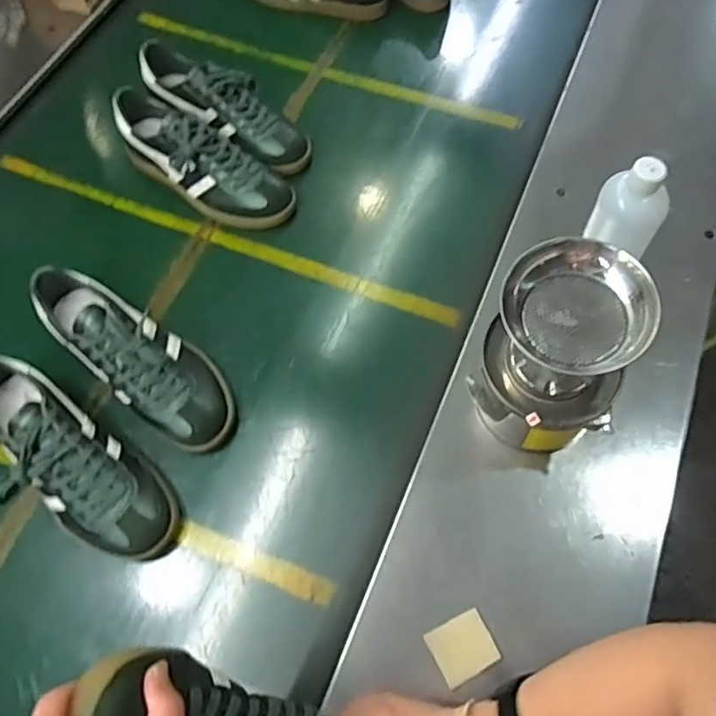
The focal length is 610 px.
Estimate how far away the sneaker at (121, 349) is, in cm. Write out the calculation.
Edges: (30, 278), (234, 430)
Real size parallel to the image plane ≈ 29.1 cm
Size in pixels = sqrt((234 - 30)^2 + (430 - 278)^2) = 254 px
Depth = focal length * real size / size in pixels = 610 * 29.1 / 254 = 69.9 cm
